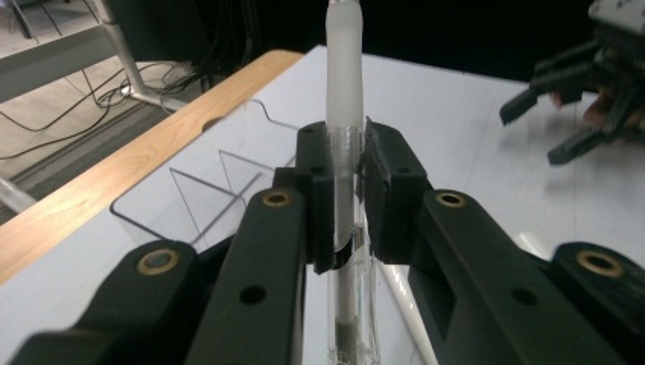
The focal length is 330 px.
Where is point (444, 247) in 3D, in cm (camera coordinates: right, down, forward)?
(2.5, 1.3, 6.7)

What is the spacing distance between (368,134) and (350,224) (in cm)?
3.0

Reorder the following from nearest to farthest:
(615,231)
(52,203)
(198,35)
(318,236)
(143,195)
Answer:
(318,236) → (143,195) → (615,231) → (52,203) → (198,35)

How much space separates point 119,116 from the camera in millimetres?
1566

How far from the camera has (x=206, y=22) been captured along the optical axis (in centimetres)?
163.1

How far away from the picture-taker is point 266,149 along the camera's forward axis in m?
0.274

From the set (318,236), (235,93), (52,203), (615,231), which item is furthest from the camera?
(235,93)

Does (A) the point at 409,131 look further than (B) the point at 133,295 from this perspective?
Yes

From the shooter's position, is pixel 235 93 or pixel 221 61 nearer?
pixel 235 93

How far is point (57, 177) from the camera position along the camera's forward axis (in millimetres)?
1254

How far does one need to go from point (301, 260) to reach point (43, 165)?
1.653 meters

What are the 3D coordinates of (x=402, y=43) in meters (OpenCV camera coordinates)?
(0.229, -0.388, 0.919)

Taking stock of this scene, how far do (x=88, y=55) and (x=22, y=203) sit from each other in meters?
0.692

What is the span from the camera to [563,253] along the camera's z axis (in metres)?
0.065

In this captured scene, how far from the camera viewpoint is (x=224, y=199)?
193 millimetres

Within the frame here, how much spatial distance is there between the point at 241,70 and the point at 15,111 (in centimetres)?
171.5

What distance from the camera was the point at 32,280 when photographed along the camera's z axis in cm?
25.8

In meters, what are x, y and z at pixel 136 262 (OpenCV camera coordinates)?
(-0.035, 0.015, 0.062)

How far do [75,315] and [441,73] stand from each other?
1.698 feet

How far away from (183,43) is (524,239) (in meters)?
1.840

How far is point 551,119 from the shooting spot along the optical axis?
0.398 m

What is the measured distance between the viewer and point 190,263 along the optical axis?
6.2 centimetres

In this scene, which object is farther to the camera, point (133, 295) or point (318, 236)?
point (318, 236)
